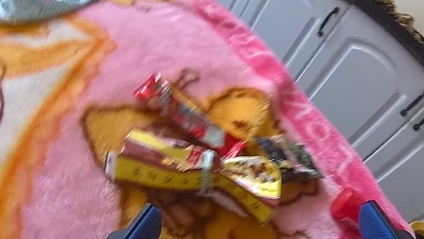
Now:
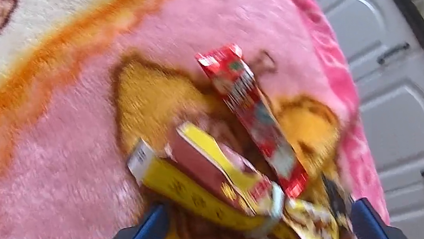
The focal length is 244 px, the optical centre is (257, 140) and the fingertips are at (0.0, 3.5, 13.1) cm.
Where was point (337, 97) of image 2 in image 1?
[262, 78]
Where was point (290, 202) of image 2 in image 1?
[224, 160]
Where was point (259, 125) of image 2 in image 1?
[187, 118]
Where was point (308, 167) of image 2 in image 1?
[244, 135]
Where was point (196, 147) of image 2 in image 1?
[137, 142]
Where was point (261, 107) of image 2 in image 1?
[181, 106]
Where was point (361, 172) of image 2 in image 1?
[310, 128]
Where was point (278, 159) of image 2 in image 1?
[208, 135]
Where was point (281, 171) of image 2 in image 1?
[213, 142]
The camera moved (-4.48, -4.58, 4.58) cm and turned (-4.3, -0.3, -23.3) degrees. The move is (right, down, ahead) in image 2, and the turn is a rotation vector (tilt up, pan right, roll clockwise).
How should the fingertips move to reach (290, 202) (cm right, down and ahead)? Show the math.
Match in image 1: (224, 160)
Lens distortion: small
Without the rotation = (224, 160) rotated by (4.3, 0.3, 23.3) degrees = (224, 128)
Disparity in y = 128 - 202 = -74 px
Pixels from centre = 128 - 140 = -12 px
Depth = (focal length · move down - pixels from centre · move ahead) / disparity = (244 · (-4.58) - (-12) · 4.58) / (-74) = (-1117.52 - (-54.96)) / (-74) = -1062.56 / (-74) = 14.4 cm
Right of the camera = (x - centre x) · depth / focal length = (290 - 257) · 14.4 / 244 = 1.9 cm
Down from the camera = (y - centre y) · depth / focal length = (202 - 140) · 14.4 / 244 = 3.7 cm
From the fingertips = (right, down, depth) - fingertips = (1.9, 3.7, 14.4) - (0.0, 3.5, 13.1) = (1.9, 0.2, 1.3) cm
Would closing now pinch that exact spot? maybe
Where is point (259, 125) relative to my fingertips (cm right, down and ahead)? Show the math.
Match in image 1: (187, 118)
Lens distortion: small
Without the rotation = (187, 118) rotated by (4.3, 0.3, 23.3) degrees = (206, 74)
Disparity in x = 206 - 259 = -53 px
Pixels from centre = 206 - 257 = -51 px
Depth = (focal length · move right - pixels from centre · move ahead) / disparity = (244 · (-4.48) - (-51) · 4.58) / (-53) = (-1093.12 - (-233.58)) / (-53) = -859.54 / (-53) = 16.2 cm
Right of the camera = (x - centre x) · depth / focal length = (259 - 257) · 16.2 / 244 = 0.1 cm
Down from the camera = (y - centre y) · depth / focal length = (125 - 140) · 16.2 / 244 = -1.0 cm
From the fingertips = (right, down, depth) - fingertips = (0.1, -1.0, 16.2) - (0.0, 3.5, 13.1) = (0.1, -4.5, 3.1) cm
Would closing now pinch that exact spot? no
